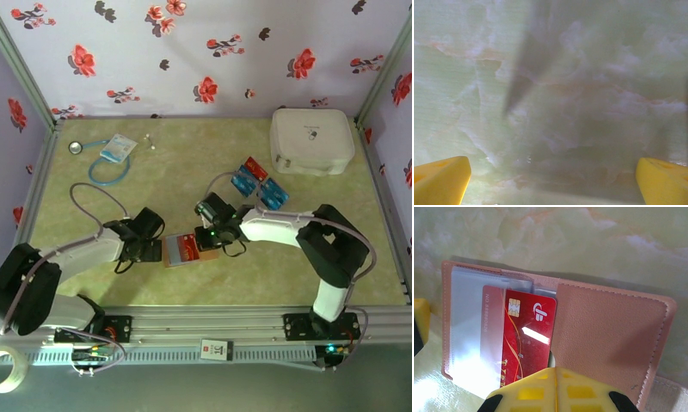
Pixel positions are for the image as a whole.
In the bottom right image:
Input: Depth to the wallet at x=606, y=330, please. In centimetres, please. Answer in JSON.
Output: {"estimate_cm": 9.1}
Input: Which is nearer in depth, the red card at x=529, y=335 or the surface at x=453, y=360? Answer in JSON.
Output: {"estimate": "red card at x=529, y=335"}
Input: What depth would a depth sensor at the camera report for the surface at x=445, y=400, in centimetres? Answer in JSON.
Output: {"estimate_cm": 16.9}
